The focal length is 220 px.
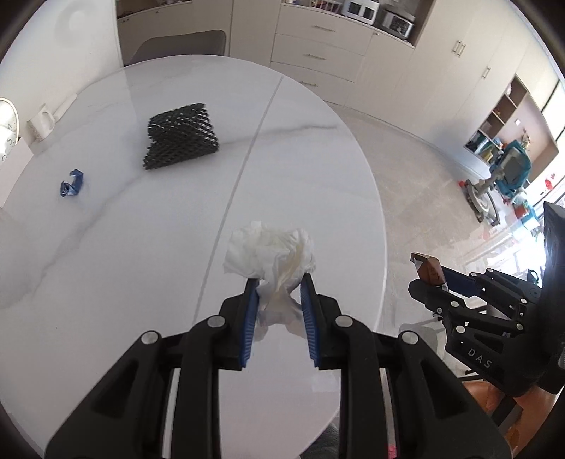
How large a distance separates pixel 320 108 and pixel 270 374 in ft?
1.758

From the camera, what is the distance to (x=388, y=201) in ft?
4.553

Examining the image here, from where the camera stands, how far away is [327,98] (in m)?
1.804

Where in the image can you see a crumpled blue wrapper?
(73, 187)

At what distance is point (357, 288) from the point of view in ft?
0.887

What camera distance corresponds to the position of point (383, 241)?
311 mm

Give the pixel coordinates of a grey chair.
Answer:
(180, 44)

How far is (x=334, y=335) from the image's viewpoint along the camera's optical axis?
0.074 metres

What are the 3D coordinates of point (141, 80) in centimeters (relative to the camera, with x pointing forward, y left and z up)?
(46.0, 43.3, 47.5)

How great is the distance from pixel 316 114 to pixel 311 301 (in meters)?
0.467

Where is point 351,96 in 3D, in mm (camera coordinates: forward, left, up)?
(1723, -706, 1298)

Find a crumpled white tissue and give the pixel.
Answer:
[270, 252]

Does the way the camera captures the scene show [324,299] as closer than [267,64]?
Yes

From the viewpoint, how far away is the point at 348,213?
32.3 centimetres

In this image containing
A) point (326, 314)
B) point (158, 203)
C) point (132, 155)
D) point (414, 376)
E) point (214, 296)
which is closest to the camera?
point (414, 376)

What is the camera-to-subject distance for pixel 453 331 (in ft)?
0.309

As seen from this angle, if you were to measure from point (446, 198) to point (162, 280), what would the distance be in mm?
2218

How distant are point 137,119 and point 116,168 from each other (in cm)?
15.3

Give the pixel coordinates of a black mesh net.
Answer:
(180,136)

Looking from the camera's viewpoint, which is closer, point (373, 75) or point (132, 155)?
point (132, 155)

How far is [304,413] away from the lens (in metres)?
0.187

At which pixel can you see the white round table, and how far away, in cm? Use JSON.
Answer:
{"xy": [141, 212], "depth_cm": 27.0}
